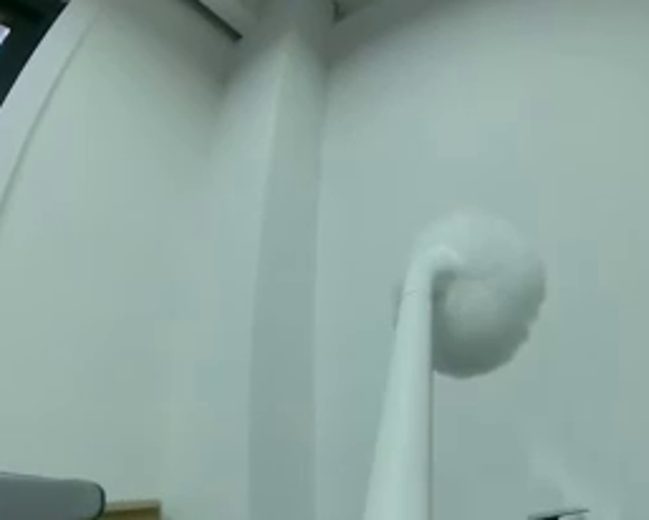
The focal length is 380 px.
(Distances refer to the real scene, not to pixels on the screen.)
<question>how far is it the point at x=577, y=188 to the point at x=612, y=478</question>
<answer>Approx. 67.5 centimetres</answer>
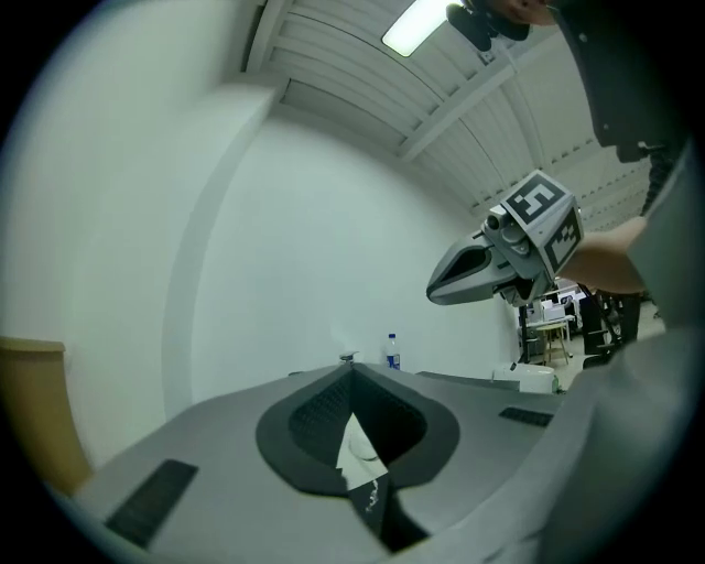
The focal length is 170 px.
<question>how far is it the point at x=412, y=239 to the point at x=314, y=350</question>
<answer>Approx. 115.1 centimetres</answer>
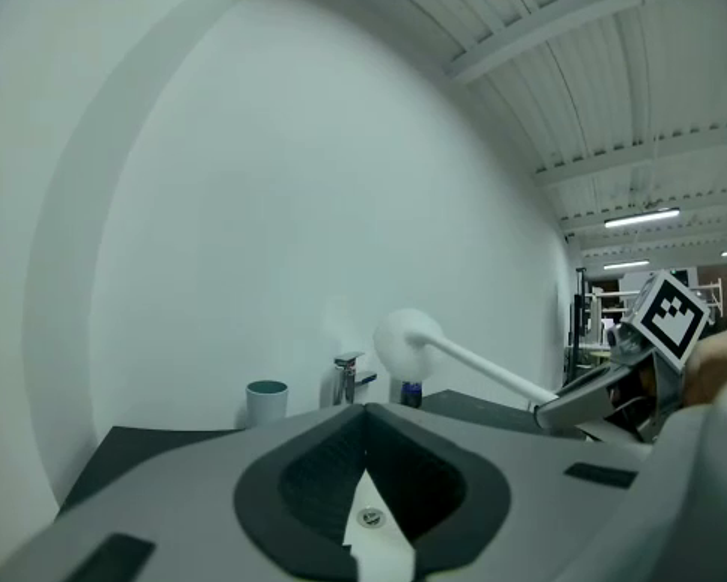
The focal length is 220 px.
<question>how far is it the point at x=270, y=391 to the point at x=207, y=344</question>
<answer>Approx. 19.3 centimetres</answer>
